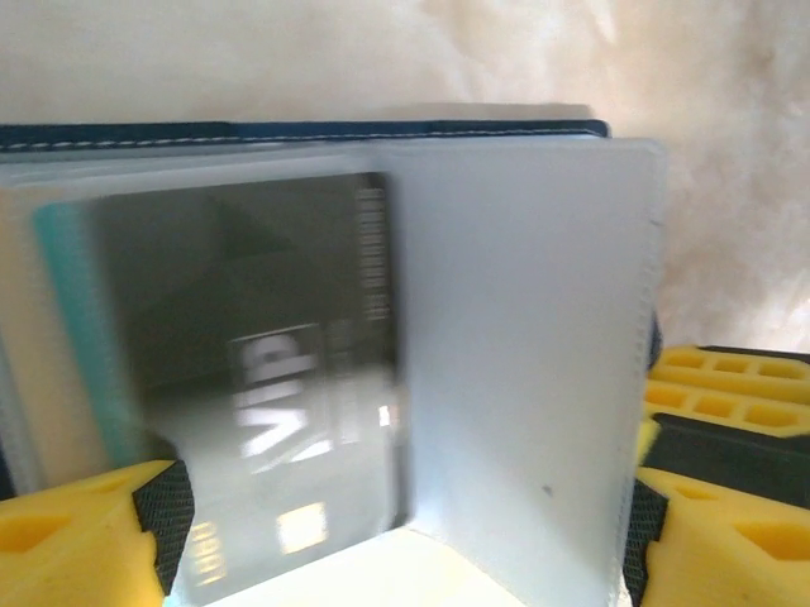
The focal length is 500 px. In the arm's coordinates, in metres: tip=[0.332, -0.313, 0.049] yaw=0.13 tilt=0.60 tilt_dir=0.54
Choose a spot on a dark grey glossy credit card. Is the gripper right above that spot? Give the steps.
Dark grey glossy credit card: pixel (267, 378)
Going straight down, the gripper lands at: (341, 433)
Offset right in the picture ~ -0.017 m
Offset up in the picture ~ 0.016 m
Picture right, in the arm's axes = (cos(yaw), sin(yaw)) = (cos(0.13), sin(0.13)) = (0.992, 0.130)
Picture up, in the arm's axes = (-sin(yaw), cos(yaw)) = (-0.130, 0.992)
Move = offset right * picture right + offset up * picture up = -0.017 * (0.992, 0.130) + 0.016 * (-0.130, 0.992) = (-0.019, 0.014) m
Target = tip + move = (0.332, -0.313) + (-0.019, 0.014) = (0.313, -0.299) m
Length of the move = sqrt((-0.019)**2 + 0.014**2) = 0.024 m
Lined up (within 0.02 m)? 0.024 >= 0.02, so no
